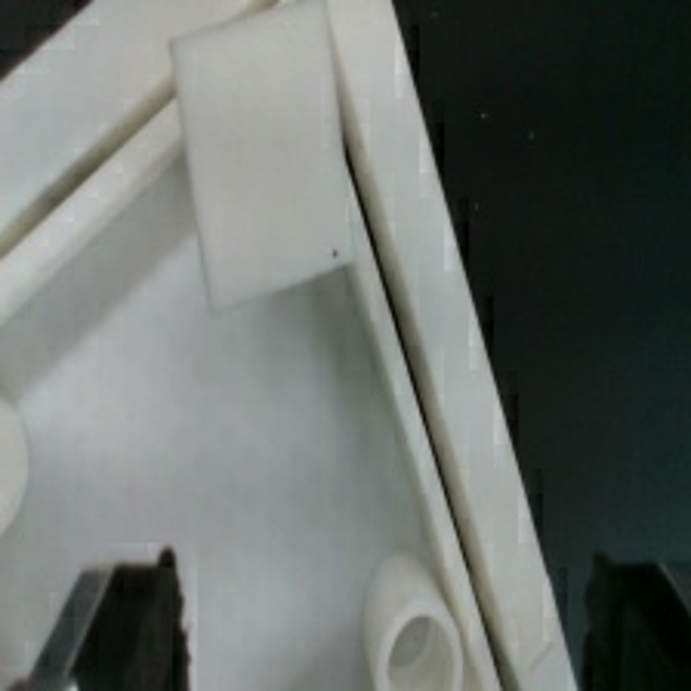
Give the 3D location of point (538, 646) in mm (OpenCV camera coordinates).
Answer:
(73, 67, 189)

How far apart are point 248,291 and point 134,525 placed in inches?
4.37

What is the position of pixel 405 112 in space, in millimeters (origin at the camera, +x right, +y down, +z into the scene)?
(19, -43, 165)

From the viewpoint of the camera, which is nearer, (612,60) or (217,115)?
(217,115)

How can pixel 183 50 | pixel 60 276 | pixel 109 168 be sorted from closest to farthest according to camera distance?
pixel 183 50 → pixel 109 168 → pixel 60 276

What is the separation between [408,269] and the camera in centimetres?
17.0

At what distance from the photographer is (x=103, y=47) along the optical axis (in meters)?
0.148

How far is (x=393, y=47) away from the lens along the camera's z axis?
163 millimetres

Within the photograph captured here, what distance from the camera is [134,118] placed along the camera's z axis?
0.499ft

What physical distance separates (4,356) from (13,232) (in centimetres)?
3.7

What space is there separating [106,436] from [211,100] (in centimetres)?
11.4

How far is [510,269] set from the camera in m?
0.207

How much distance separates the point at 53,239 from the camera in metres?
0.153

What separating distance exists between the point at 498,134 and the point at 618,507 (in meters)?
0.113

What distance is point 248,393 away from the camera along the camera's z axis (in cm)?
19.0

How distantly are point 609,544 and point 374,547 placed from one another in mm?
111

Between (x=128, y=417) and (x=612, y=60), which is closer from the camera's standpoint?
(x=128, y=417)

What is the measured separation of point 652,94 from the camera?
21.3cm

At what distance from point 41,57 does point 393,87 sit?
108 millimetres

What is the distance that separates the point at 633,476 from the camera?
8.88 inches

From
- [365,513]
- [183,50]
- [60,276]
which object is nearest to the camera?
[183,50]

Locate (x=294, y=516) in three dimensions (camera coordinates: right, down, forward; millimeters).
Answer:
(-23, 40, 197)

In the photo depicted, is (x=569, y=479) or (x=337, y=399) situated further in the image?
(x=569, y=479)
